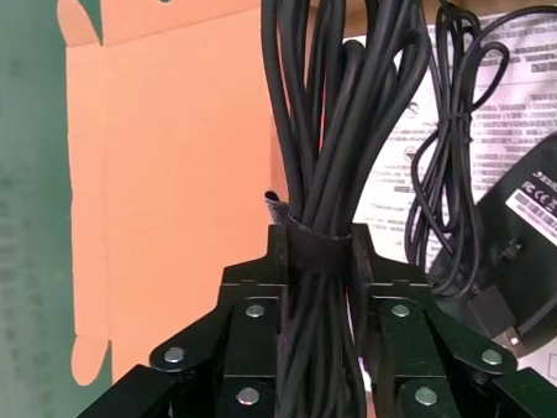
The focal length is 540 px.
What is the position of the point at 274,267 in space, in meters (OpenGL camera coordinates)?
(-0.001, -0.016, -0.141)

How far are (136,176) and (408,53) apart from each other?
0.306m

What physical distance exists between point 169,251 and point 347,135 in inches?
10.64

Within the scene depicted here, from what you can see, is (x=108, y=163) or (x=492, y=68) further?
(x=108, y=163)

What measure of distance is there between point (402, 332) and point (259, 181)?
21.9 centimetres

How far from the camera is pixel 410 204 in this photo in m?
0.280

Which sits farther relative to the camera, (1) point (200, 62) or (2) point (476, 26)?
(1) point (200, 62)

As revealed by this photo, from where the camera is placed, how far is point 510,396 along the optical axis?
0.095 metres

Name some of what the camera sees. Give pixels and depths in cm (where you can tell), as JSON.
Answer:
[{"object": "data cable", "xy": [336, 77]}, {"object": "white printed sheet", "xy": [529, 77], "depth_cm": 23.9}]

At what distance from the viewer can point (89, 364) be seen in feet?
1.594

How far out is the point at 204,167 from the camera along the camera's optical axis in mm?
360

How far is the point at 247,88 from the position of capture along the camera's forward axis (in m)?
0.329

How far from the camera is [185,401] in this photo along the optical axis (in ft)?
0.332

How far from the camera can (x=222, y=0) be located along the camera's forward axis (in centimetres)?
34.0

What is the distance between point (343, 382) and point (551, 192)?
12.0 cm

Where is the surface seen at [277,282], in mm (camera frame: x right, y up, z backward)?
(0, -18, -134)

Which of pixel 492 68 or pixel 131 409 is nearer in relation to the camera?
pixel 131 409

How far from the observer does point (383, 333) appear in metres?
0.112
